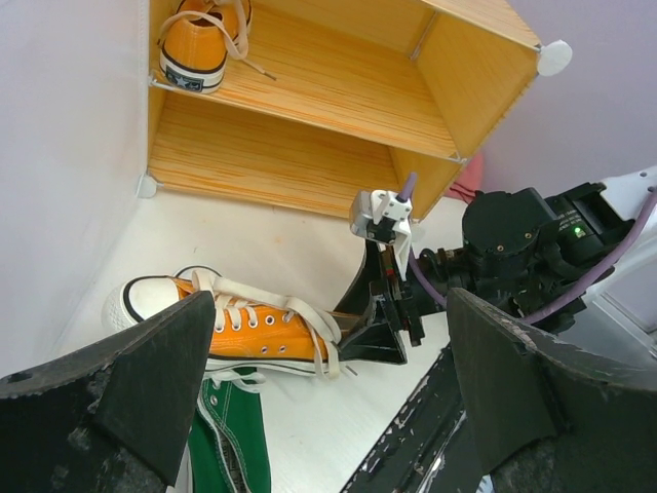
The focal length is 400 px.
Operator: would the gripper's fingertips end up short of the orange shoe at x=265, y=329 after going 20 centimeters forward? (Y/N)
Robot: N.
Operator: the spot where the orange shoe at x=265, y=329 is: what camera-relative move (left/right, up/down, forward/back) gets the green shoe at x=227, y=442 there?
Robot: Right 2.6 centimeters, up 8.7 centimeters and forward 3.4 centimeters.
